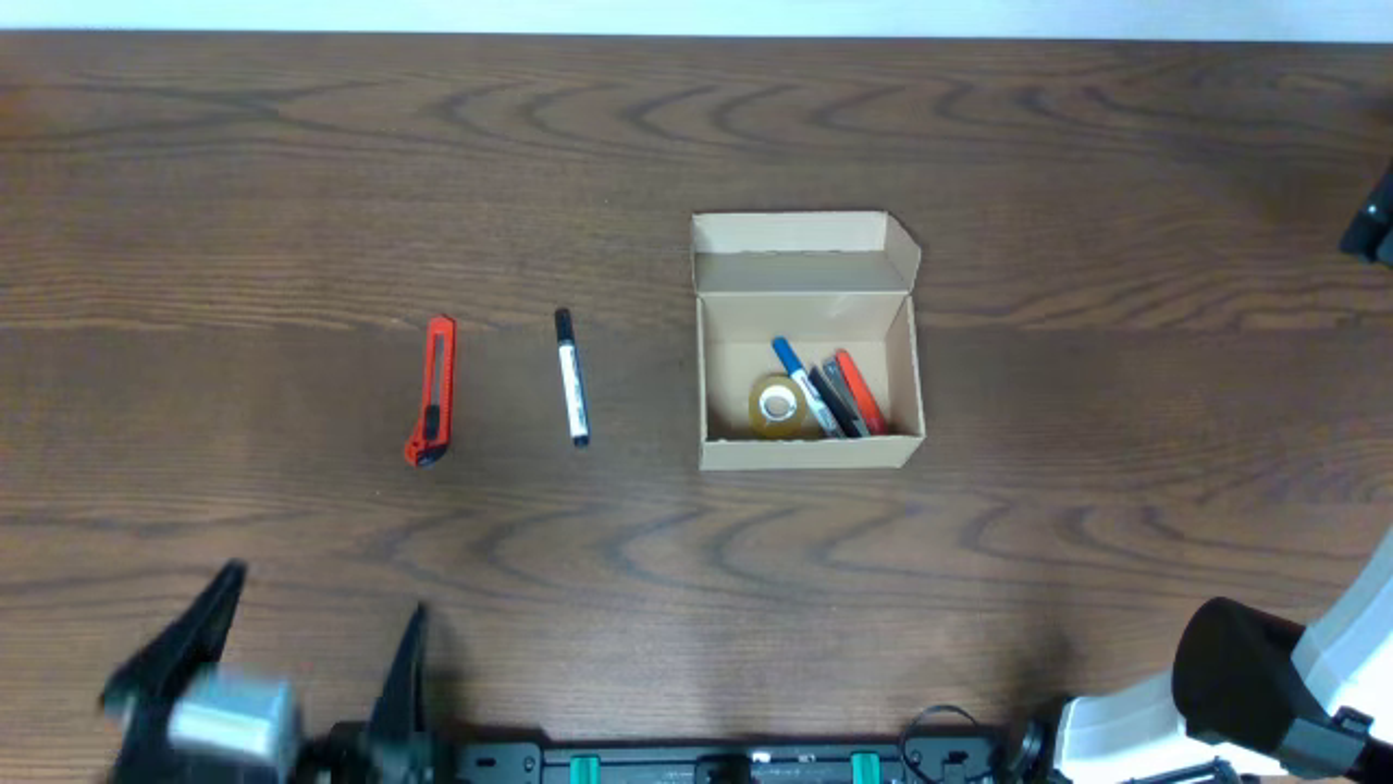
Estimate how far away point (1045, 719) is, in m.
0.731
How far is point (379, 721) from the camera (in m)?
0.443
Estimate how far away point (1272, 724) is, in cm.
41.3
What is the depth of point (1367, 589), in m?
0.416
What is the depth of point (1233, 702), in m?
0.451
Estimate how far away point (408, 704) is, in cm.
45.1
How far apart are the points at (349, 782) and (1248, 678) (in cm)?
41.5
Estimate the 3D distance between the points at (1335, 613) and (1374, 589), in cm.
2.3
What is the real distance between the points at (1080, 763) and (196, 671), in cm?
53.5
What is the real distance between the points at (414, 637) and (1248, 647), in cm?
38.6
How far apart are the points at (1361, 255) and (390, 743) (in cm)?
56.3
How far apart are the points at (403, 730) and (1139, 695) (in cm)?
43.2
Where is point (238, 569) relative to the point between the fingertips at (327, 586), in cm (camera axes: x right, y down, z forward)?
-4.4, -0.9, 0.0
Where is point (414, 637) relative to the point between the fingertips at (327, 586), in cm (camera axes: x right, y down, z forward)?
4.7, 2.1, -1.4
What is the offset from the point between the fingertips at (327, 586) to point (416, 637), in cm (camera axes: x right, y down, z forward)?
4.7, 2.1, -1.3
